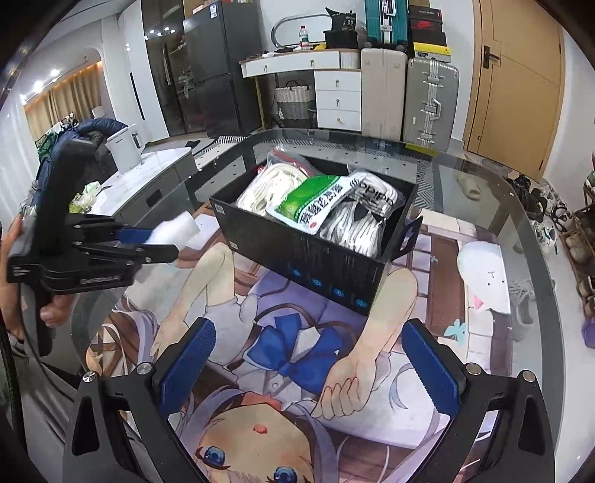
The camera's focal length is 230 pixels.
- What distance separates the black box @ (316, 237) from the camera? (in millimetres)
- Roughly 157 millimetres.
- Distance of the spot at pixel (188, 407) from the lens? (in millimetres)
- Roughly 141 millimetres.
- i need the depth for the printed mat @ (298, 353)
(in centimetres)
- Roughly 17.5 centimetres.
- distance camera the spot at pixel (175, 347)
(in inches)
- Roughly 3.0 inches.
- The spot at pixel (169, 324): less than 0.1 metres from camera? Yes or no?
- No.
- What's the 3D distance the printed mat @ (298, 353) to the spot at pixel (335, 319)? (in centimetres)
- Roughly 4.4 centimetres.
